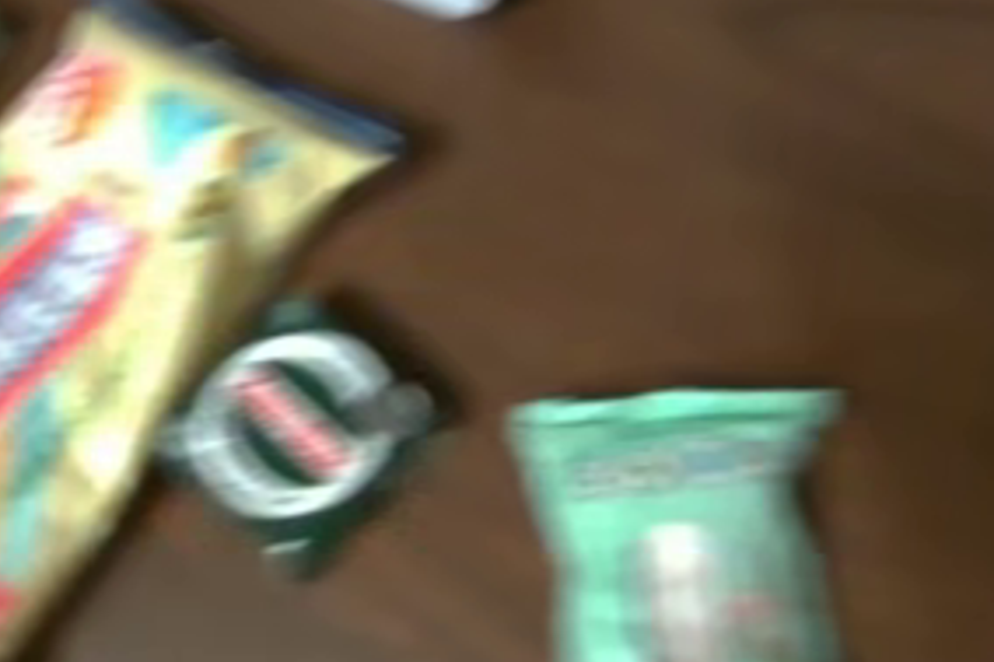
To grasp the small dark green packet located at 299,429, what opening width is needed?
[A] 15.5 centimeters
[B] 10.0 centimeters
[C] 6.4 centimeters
[C] 6.4 centimeters
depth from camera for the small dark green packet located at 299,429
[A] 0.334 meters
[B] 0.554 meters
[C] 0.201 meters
[A] 0.334 meters
